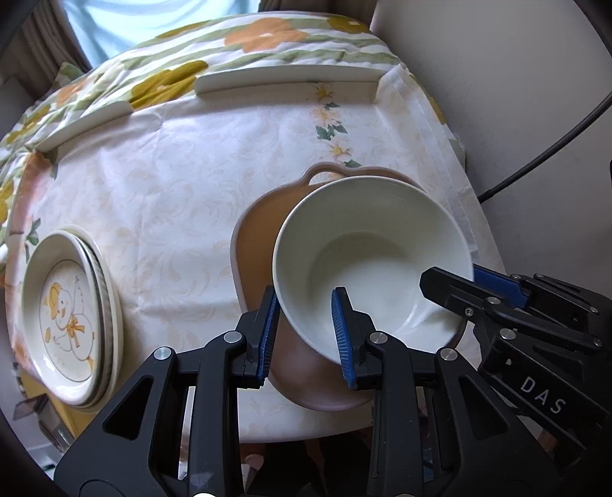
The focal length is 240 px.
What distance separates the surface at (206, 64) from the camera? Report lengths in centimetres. Close to 57.7 cm.
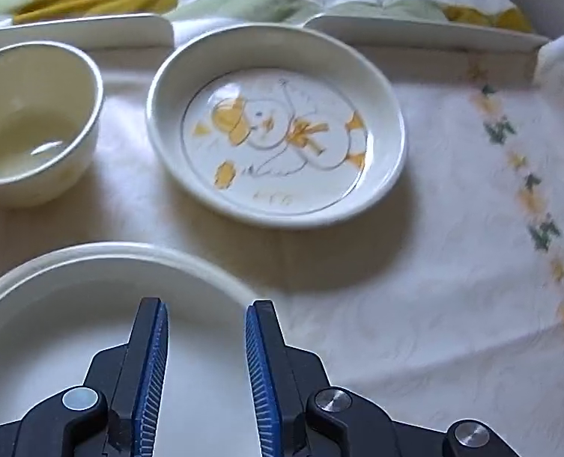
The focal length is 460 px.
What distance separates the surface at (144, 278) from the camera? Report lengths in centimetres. Close to 23.9 cm.
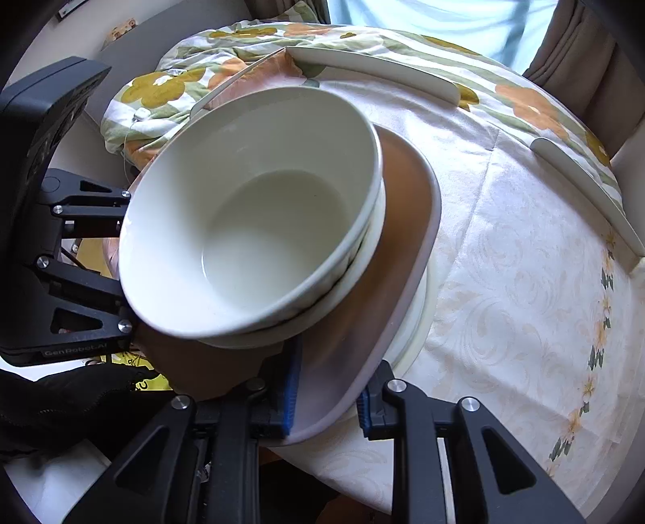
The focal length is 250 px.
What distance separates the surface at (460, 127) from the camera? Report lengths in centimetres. Close to 22.9 cm.
